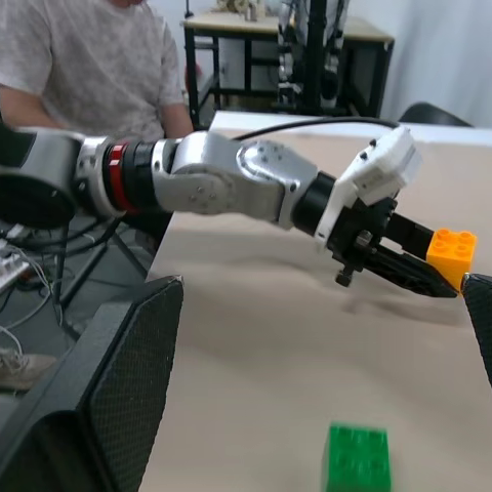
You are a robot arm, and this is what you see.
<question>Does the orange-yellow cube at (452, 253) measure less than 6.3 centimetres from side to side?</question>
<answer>Yes.</answer>
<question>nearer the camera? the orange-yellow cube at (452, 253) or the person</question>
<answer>The orange-yellow cube.</answer>
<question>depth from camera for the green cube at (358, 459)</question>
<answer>~19.5 centimetres.</answer>
